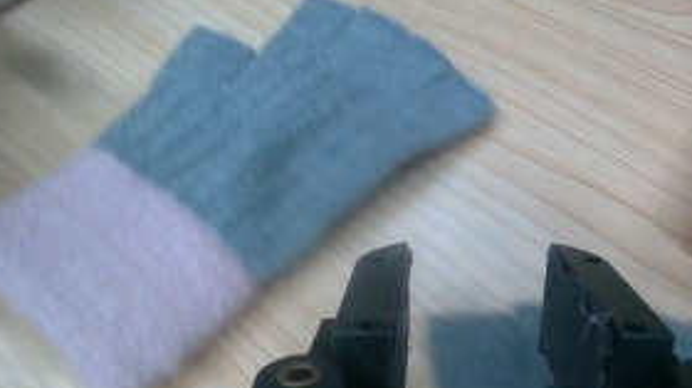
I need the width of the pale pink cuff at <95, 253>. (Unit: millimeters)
50 millimeters
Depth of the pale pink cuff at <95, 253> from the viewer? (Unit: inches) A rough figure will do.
6 inches
